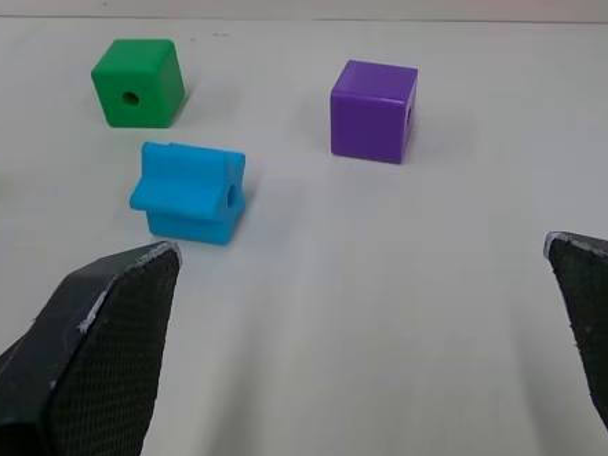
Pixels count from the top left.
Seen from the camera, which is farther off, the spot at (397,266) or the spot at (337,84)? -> I think the spot at (337,84).
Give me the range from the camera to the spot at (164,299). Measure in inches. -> The camera is 3.8 inches from the spot at (164,299).
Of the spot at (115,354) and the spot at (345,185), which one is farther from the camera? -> The spot at (345,185), by depth.
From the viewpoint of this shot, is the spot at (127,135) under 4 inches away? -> No.
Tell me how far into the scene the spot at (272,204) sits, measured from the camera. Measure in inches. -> It's 7.7 inches away.
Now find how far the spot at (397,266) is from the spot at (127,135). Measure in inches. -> I get 5.3 inches.
